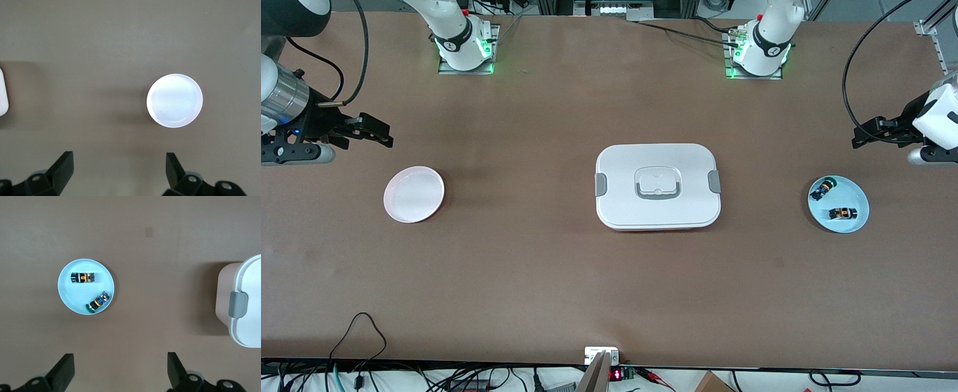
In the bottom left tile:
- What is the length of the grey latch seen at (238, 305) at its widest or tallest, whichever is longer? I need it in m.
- The longest side of the grey latch seen at (238, 305) is approximately 0.067 metres.
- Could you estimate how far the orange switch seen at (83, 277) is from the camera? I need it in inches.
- Seen from the camera, the orange switch seen at (83, 277) lies at a depth of 19.2 inches.
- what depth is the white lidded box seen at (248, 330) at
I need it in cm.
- From the viewpoint of this photo, the white lidded box seen at (248, 330) is 39.0 centimetres away.
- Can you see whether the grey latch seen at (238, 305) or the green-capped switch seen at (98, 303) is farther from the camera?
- Between the grey latch seen at (238, 305) and the green-capped switch seen at (98, 303), the greater distance from the camera belongs to the green-capped switch.
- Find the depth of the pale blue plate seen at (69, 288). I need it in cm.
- From the viewpoint of this photo, the pale blue plate seen at (69, 288) is 53.1 centimetres away.
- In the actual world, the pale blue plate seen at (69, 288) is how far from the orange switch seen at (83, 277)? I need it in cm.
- The Euclidean distance from the pale blue plate seen at (69, 288) to the orange switch seen at (83, 277) measures 7.8 centimetres.
